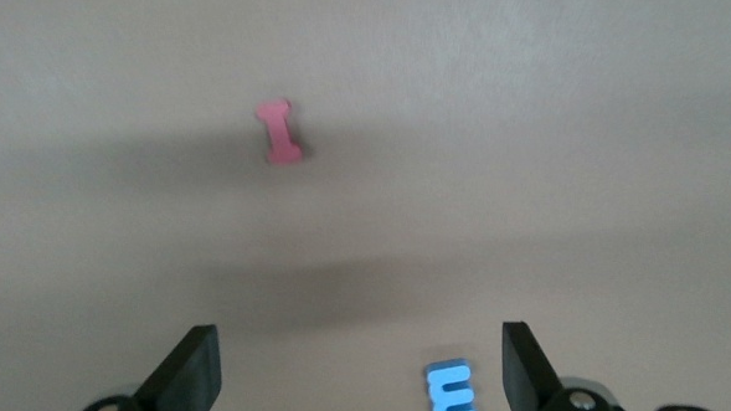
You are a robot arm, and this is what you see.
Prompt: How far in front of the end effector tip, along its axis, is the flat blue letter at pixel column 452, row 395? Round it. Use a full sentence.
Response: The axial distance from the jaws to the flat blue letter at pixel column 452, row 395 is 10 cm.

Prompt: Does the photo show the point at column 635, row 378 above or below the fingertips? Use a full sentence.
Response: The point at column 635, row 378 appears below the fingertips in the photo.

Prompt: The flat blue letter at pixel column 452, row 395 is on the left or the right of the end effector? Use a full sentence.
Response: Aligning the TCP with the flat blue letter at pixel column 452, row 395 requires a shift to the right.

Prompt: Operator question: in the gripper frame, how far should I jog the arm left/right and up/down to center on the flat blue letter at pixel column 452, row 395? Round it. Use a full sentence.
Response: It's 5 cm right and 9 cm down in the gripper's frame.

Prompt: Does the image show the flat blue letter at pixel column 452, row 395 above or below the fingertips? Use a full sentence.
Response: In the image, the flat blue letter at pixel column 452, row 395 is below the fingertips.

